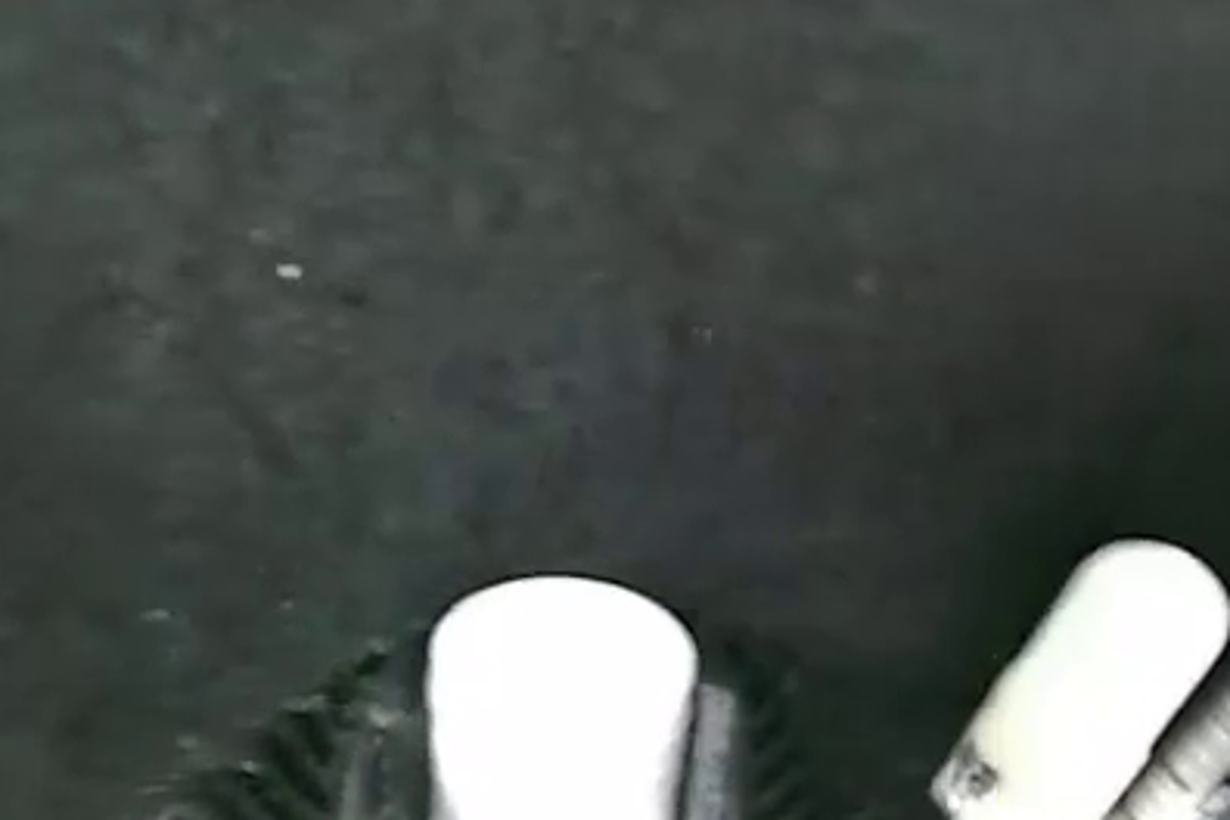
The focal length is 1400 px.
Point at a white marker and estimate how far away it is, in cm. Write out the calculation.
Pixel: (1066, 728)
Endpoints: (1013, 663), (1144, 757)
Size in pixels = sqrt((1144 - 1013)**2 + (757 - 663)**2) = 161 px
Physical size ~ 1.3 cm
Distance = focal length * physical size / size in pixels = 1400 * 1.3 / 161 = 11.3 cm
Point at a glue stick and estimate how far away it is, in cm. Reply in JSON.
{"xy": [560, 678], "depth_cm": 11.3}
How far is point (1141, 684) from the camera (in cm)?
11.1
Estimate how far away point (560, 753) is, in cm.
11.1
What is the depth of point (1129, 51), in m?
0.096
